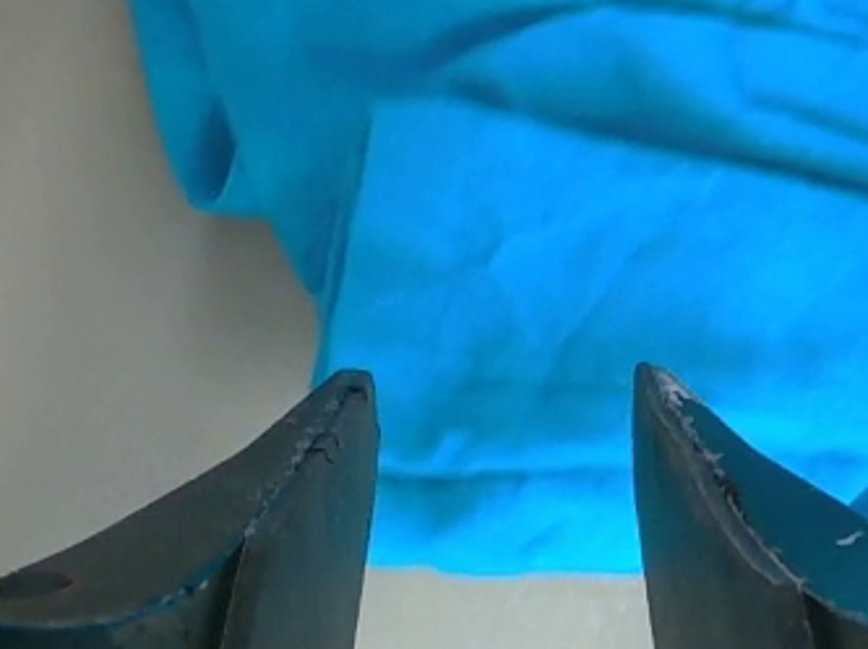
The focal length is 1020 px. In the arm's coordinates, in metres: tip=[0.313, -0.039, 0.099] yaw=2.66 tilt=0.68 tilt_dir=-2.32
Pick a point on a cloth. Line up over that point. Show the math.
Cloth: at (731, 66)
Where the gripper would land: (459, 326)
Gap right in the image ≈ 0.060 m
Gap up in the image ≈ 0.044 m
Image right, in the arm's axes = (cos(yaw), sin(yaw)) = (cos(2.66), sin(2.66)) = (-0.886, 0.463)
Image up, in the arm's axes = (-sin(yaw), cos(yaw)) = (-0.463, -0.886)
Move = gap right × image right + gap up × image up = 0.060 × (-0.886, 0.463) + 0.044 × (-0.463, -0.886) = (-0.074, -0.011) m
New position = tip + move = (0.313, -0.039) + (-0.074, -0.011) = (0.239, -0.050) m
Distance to move = √((-0.074)² + (-0.011)²) = 0.075 m
Lined up before the move (within 0.02 m)? 0.075 ≥ 0.02, so no
